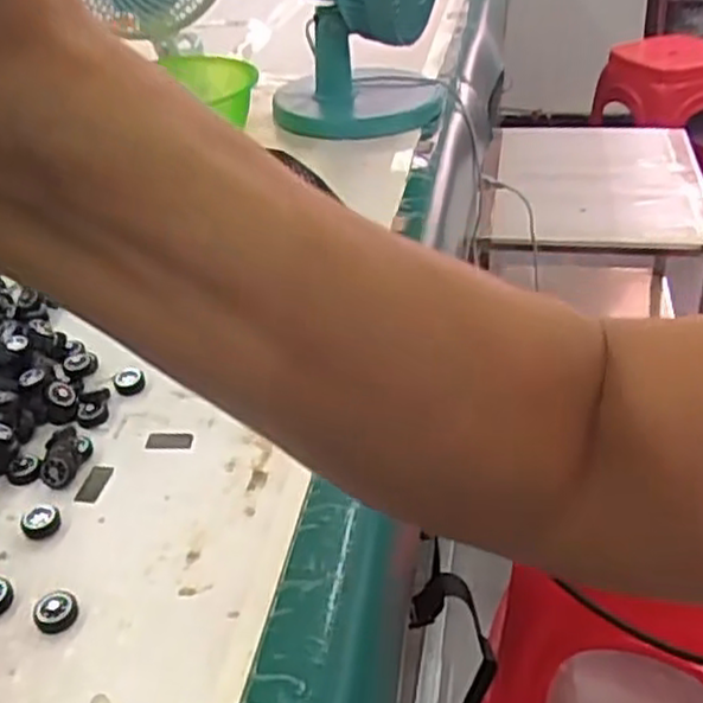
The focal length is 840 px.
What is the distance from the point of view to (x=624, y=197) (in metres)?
1.441

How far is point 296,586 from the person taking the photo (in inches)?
16.76

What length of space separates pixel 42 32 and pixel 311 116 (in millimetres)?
814

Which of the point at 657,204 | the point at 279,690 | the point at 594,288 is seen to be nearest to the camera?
the point at 279,690

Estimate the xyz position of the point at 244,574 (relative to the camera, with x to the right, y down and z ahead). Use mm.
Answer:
(-53, 110, 427)

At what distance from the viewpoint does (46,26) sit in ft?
0.472

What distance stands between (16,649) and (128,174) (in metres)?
0.317

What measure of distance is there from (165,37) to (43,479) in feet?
1.984

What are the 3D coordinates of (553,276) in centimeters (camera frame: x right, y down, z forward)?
(43.6, -16.3, 182.1)

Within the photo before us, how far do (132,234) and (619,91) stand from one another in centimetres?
244.7

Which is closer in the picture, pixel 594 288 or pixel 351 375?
pixel 351 375

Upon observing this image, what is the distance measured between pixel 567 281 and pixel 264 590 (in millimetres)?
1536

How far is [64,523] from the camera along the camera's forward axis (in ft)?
1.536

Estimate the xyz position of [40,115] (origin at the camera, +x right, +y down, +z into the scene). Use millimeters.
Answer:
(-56, -42, 148)

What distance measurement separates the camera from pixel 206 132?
18.1 centimetres

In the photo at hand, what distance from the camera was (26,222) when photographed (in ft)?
0.554

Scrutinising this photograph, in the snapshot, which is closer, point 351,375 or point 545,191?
point 351,375

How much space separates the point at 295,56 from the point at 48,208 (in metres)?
1.120

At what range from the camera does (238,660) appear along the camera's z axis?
0.393 meters

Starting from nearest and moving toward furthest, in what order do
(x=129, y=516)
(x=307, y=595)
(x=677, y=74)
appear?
(x=307, y=595) < (x=129, y=516) < (x=677, y=74)

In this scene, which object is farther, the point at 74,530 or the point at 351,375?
the point at 74,530

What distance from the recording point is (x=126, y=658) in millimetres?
399

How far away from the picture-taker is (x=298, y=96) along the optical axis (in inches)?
38.64
